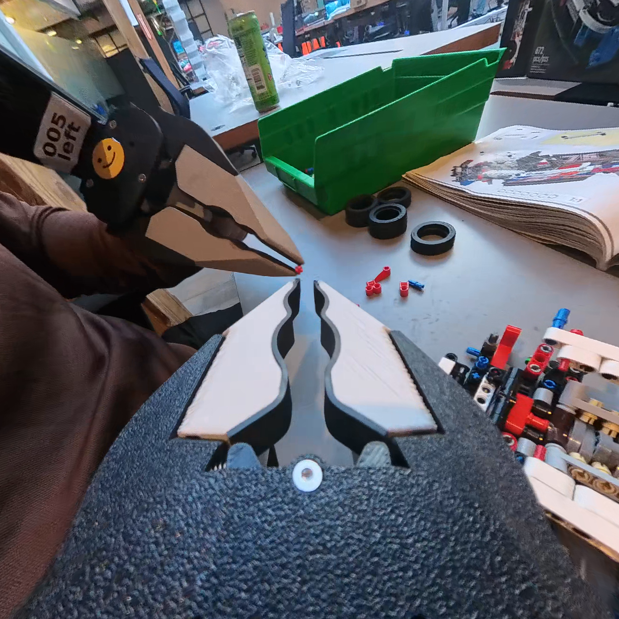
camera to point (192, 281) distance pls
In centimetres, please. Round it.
Approx. 162 cm

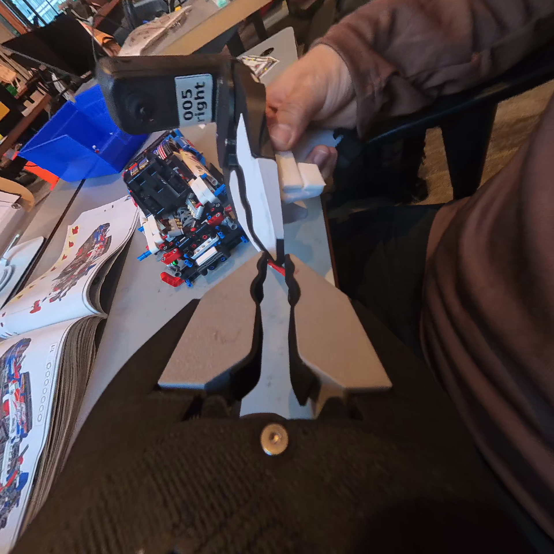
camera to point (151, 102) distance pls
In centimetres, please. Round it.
Approx. 17 cm

